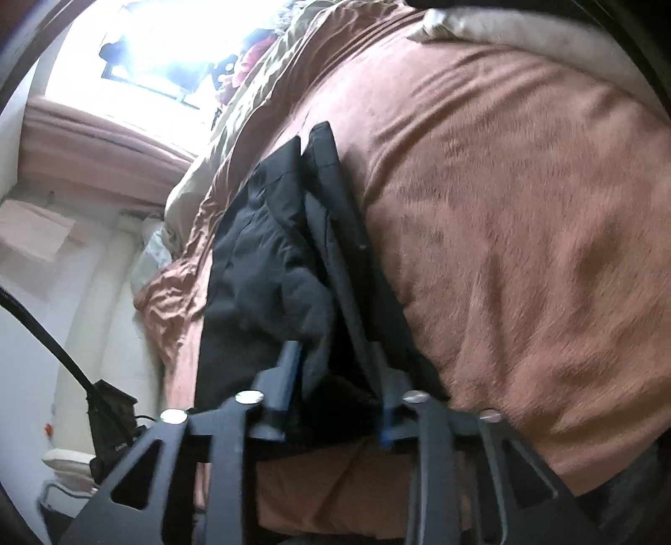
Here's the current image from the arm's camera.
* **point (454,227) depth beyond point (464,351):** 0.031 m
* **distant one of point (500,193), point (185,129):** point (185,129)
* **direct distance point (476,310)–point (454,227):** 0.063 m
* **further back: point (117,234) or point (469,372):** point (117,234)
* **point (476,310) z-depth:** 0.146 m
